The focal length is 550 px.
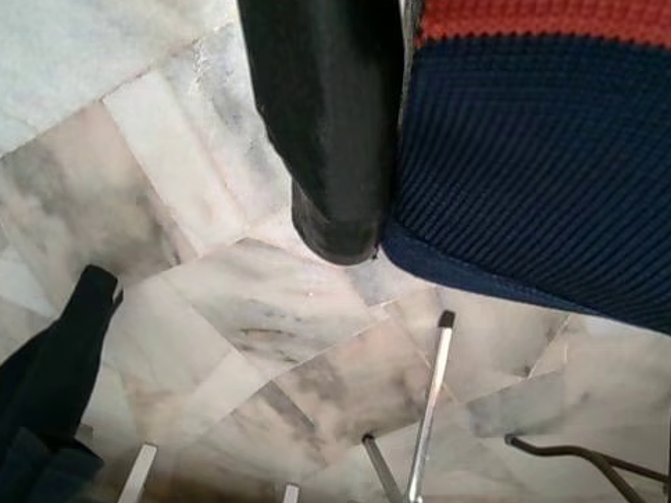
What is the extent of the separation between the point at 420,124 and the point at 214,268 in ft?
3.24

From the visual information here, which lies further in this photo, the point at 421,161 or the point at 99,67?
the point at 99,67

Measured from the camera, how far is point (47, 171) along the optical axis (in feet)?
3.07

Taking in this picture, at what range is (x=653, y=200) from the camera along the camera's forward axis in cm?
6.1

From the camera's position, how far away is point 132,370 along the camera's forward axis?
124.8 cm

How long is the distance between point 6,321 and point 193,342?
40.4 centimetres

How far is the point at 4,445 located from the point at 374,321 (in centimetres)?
62.0

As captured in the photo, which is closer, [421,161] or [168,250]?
[421,161]

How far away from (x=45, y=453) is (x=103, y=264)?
434 mm

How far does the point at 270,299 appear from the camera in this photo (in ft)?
3.47

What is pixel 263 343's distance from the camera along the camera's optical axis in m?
1.14

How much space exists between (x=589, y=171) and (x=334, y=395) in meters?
1.21

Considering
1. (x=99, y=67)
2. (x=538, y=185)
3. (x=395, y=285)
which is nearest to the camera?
(x=538, y=185)

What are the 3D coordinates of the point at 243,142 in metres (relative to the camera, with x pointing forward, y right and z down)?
(0.863, -0.139, -0.165)

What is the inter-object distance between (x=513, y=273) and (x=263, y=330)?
1.06 meters

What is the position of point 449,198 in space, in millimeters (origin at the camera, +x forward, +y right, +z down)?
(72, 15, -7)

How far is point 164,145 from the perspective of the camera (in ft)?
2.89

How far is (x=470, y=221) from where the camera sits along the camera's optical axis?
74 millimetres

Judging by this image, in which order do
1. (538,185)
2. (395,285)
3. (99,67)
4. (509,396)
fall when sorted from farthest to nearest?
(509,396), (395,285), (99,67), (538,185)

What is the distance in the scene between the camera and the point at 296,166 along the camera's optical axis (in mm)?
71

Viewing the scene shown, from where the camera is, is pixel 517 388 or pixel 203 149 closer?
pixel 203 149

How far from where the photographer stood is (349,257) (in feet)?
0.30

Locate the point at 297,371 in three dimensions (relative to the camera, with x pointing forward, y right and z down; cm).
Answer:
(118.2, -7.9, 25.8)
